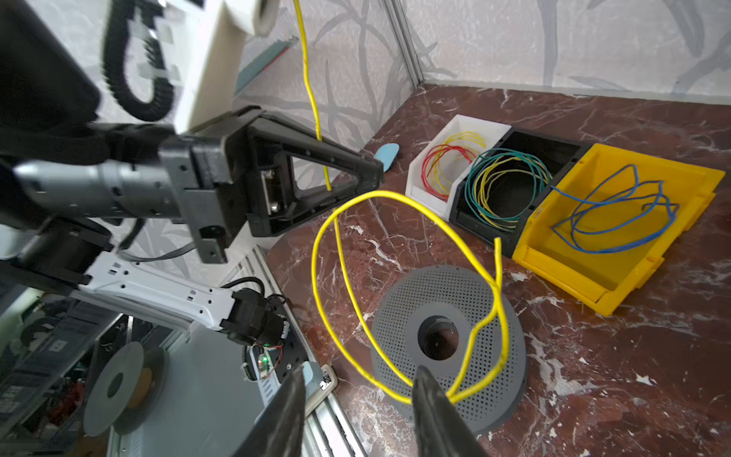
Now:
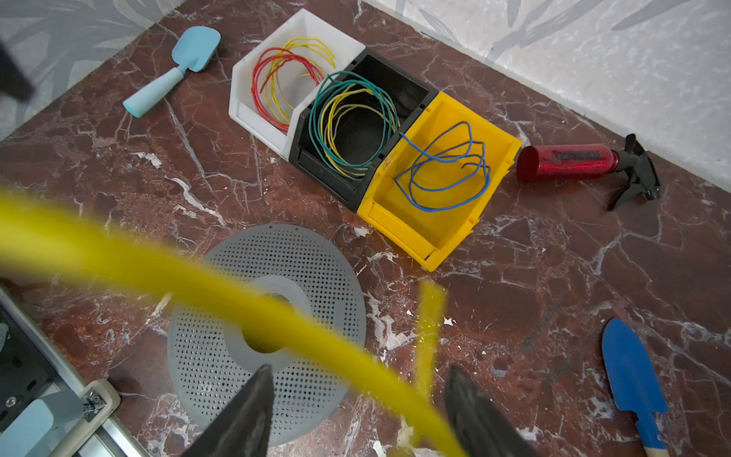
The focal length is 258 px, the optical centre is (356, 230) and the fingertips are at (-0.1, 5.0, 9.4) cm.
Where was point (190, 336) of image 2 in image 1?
[383, 340]
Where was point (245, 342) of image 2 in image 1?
[421, 350]
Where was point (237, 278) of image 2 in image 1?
[411, 304]
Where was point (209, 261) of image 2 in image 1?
[391, 294]
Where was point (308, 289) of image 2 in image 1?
[469, 315]
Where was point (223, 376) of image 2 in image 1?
[405, 374]
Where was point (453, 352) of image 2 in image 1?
[657, 418]
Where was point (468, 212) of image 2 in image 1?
[646, 250]
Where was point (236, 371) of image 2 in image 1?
[414, 371]
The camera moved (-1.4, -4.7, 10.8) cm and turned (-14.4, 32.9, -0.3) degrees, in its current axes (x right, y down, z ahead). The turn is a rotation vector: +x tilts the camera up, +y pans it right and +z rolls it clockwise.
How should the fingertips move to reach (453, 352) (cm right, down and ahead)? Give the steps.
In image 1: (657, 418)
Lens distortion: small
Without the rotation = (657, 418) rotated by (14.4, -32.9, 0.3) degrees = (418, 293)
Disparity in y = 293 − 352 = -59 px
Pixels from centre = 293 − 230 = 63 px
Depth = (focal length × move down − pixels from centre × move ahead) ÷ disparity = (258 × (-4.7) − 63 × 10.8) ÷ (-59) = (-1212.6 − 680.4) ÷ (-59) = -1893 ÷ (-59) = 32.1 cm
Right of the camera ≈ 12.1 cm
Down from the camera ≈ 14.3 cm
Offset = (right, down, depth) − fingertips = (12.1, 14.3, 32.1) − (-0.1, 5.0, 9.4) = (12.2, 9.3, 22.7) cm
Between the fingers? no
